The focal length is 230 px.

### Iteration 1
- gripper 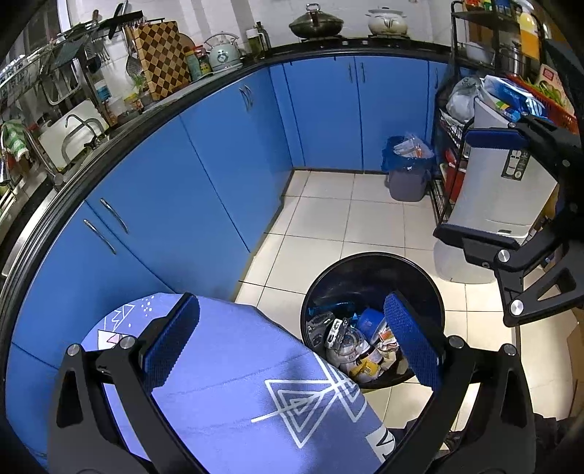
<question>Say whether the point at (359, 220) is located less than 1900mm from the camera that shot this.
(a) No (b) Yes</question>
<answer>b</answer>
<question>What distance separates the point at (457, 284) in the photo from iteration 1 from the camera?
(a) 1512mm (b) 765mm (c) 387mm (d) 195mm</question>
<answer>b</answer>
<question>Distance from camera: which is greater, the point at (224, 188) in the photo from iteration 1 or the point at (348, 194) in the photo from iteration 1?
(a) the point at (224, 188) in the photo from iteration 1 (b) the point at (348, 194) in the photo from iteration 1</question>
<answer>b</answer>

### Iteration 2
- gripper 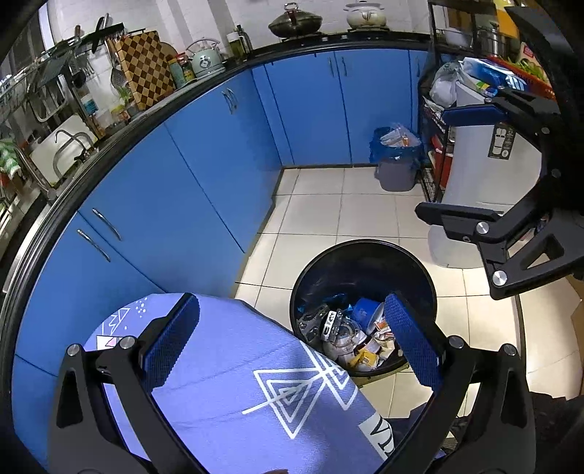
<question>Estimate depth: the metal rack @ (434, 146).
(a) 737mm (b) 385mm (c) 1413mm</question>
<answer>a</answer>
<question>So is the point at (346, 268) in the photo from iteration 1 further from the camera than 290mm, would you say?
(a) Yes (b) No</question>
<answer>a</answer>
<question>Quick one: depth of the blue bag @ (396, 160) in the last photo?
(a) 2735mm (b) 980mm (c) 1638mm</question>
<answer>b</answer>
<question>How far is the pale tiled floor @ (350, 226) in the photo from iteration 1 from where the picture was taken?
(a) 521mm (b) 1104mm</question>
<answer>b</answer>
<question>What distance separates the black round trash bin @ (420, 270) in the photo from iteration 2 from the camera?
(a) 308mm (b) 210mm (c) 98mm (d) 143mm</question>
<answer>a</answer>
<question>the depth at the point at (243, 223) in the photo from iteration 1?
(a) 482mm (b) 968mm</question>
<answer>b</answer>
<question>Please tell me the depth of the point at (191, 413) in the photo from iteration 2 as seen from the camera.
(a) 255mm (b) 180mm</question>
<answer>b</answer>
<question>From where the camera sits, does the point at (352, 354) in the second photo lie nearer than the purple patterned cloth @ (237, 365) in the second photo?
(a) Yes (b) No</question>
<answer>b</answer>
